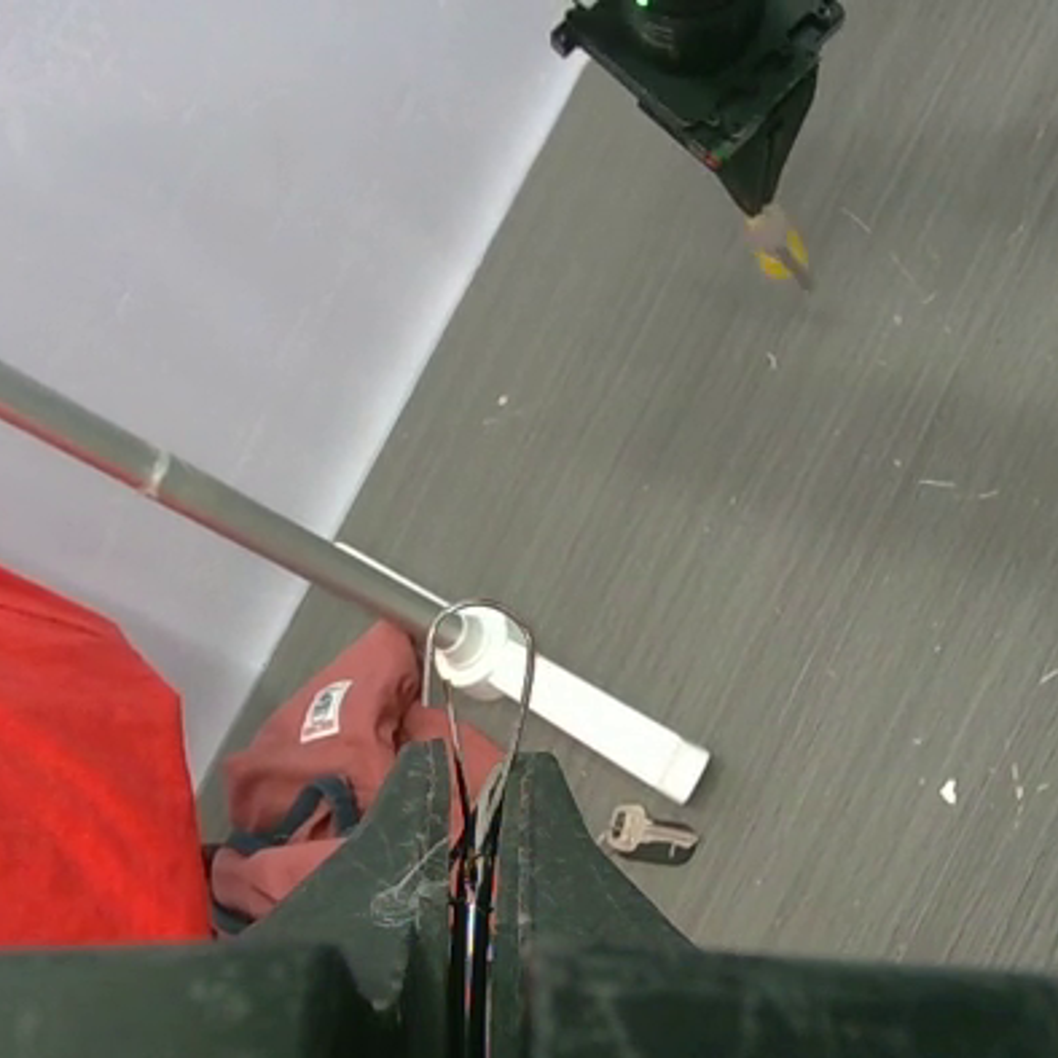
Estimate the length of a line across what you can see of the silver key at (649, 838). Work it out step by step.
True size ≈ 4.5 cm
Edge pixels: (611, 823), (688, 855)
Size in pixels = √((688 − 611)² + (855 − 823)²) = 83 px
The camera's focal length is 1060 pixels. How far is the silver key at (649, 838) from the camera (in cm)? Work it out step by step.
Depth = focal length × true size ÷ size in pixels = 1060 × 4.5 ÷ 83 = 57.5 cm
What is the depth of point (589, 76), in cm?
81.2
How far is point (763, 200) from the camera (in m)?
0.486
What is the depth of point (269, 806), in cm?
67.9
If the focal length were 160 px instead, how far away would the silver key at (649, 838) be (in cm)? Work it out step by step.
Depth = focal length × true size ÷ size in pixels = 160 × 4.5 ÷ 83 = 8.7 cm
